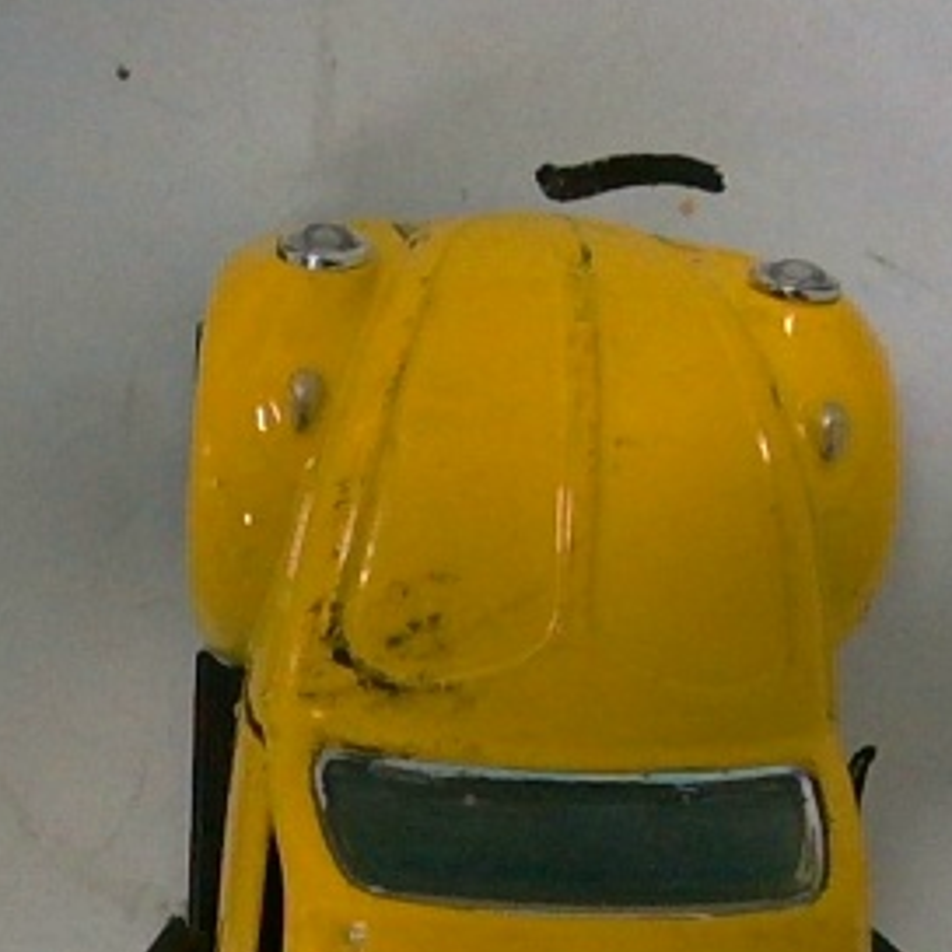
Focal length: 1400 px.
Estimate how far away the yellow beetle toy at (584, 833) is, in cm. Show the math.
True span ≈ 3.7 cm
Opposite edges: (225, 833), (859, 833)
Span in pixels = 859 − 225 = 634 px
Depth = focal length × true span / span in pixels = 1400 × 3.7 / 634 = 8.2 cm
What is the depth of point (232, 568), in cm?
8.6
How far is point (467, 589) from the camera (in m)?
0.080
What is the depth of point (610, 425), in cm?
8.1
